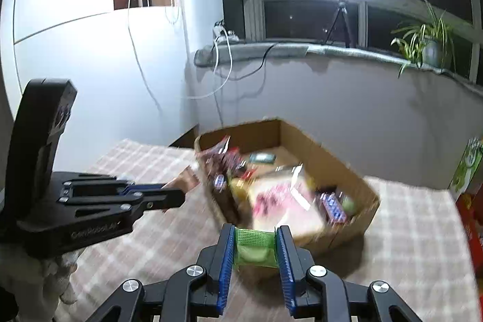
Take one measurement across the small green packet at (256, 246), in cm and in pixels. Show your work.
Physical span ≈ 2.2 cm
Opposite edges: (256, 230), (256, 266)
Span in the image = 266 − 230 = 36 px
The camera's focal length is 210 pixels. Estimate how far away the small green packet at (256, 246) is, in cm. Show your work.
Distance from the camera = focal length × physical span ÷ span in the image = 210 × 2.2 ÷ 36 = 12.8 cm
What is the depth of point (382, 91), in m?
0.531
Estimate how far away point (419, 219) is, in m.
0.244
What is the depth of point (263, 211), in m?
0.236
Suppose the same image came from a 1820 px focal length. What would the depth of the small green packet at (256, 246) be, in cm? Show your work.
Distance from the camera = focal length × physical span ÷ span in the image = 1820 × 2.2 ÷ 36 = 111.2 cm
